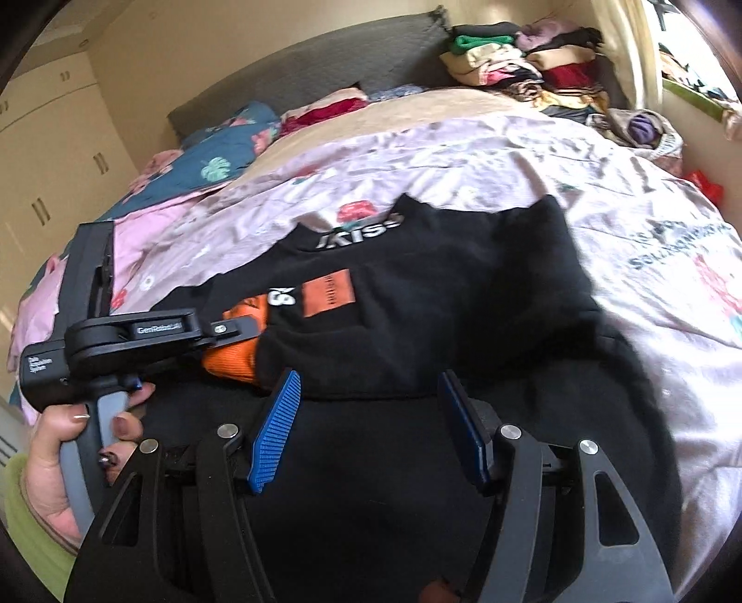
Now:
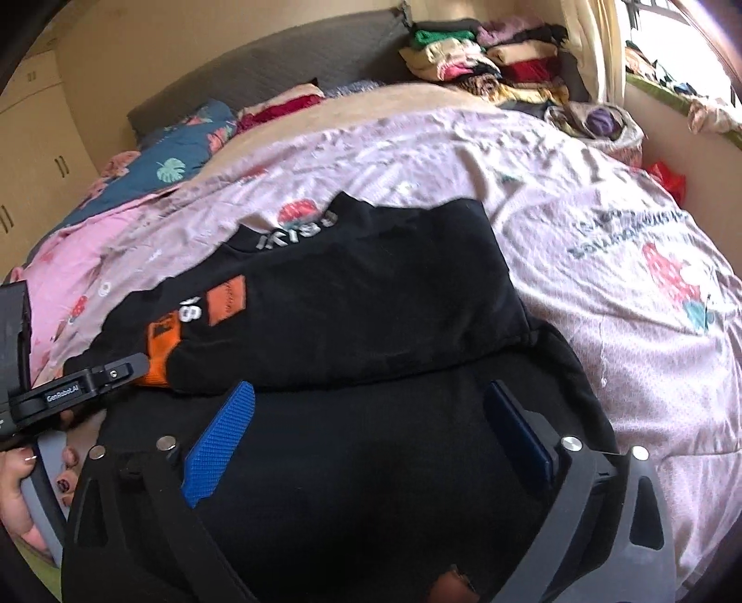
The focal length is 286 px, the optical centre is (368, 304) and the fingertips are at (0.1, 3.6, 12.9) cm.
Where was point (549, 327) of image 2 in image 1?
[618, 336]
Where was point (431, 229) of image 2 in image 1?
[499, 232]
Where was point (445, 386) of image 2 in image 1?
[522, 395]
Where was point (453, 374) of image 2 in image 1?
[531, 378]
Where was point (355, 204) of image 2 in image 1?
[419, 207]
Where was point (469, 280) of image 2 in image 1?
[543, 285]
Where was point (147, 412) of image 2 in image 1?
[205, 409]
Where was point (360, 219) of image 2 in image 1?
[425, 220]
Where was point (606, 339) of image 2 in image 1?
[666, 350]
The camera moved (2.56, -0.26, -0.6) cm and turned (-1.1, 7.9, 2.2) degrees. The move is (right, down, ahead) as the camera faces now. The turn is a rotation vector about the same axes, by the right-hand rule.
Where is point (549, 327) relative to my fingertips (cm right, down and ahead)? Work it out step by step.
In image 1: (618, 336)
Lens distortion: too large to triangulate
Depth by eye ~ 15.2 cm
Right of the camera ~ 11.3 cm
Down from the camera ~ 1.4 cm
From the fingertips = (right, down, depth) - fingertips = (11.3, 1.4, 15.2) - (0.1, 3.6, 12.9) = (11.2, -2.2, 2.3) cm
If I closed now, would that point be between the fingertips? no
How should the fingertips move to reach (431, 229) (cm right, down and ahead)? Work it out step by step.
In image 1: (499, 232)
Lens distortion: too large to triangulate
Depth by eye ~ 24.3 cm
Right of the camera ~ 5.5 cm
Down from the camera ~ -6.7 cm
From the fingertips = (right, down, depth) - fingertips = (5.5, -6.7, 24.3) - (0.1, 3.6, 12.9) = (5.4, -10.3, 11.4) cm
If I closed now, would that point be between the fingertips? no
